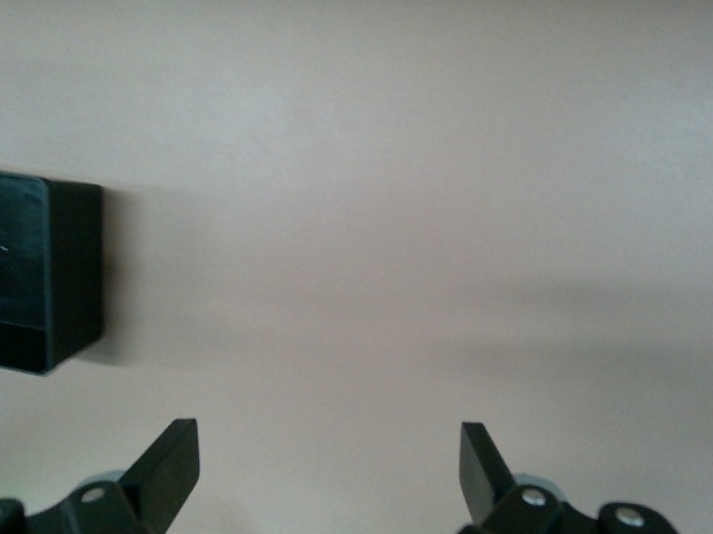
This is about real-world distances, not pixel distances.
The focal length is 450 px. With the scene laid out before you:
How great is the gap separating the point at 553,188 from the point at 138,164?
0.523 metres

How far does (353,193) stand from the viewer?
54.9cm

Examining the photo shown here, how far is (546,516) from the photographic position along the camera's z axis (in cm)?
9.6

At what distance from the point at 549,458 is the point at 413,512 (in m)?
0.198

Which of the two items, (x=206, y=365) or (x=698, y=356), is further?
(x=206, y=365)

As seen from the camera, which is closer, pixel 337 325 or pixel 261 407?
pixel 337 325

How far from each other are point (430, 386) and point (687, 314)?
314mm

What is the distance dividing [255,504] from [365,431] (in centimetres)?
20.9

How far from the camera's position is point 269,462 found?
2.069ft

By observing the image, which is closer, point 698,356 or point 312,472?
point 698,356

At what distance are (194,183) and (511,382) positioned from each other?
1.572 ft

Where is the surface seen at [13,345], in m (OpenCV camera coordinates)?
(-0.472, 0.108, 0.614)

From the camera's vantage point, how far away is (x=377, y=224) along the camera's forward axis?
55.0 centimetres

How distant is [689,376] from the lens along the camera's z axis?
1.699ft

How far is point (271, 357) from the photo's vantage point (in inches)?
23.73

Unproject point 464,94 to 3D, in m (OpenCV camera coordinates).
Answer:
(0.124, -0.198, 0.509)

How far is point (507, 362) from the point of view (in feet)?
1.809

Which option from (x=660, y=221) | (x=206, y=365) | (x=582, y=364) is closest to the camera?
(x=660, y=221)

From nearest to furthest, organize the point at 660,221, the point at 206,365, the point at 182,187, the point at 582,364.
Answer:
the point at 660,221
the point at 582,364
the point at 182,187
the point at 206,365

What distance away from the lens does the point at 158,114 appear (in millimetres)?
573

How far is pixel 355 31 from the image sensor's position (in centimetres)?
51.7

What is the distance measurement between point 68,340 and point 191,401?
17.8 cm

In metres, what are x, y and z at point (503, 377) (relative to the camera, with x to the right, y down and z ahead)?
(0.185, 0.139, 0.555)
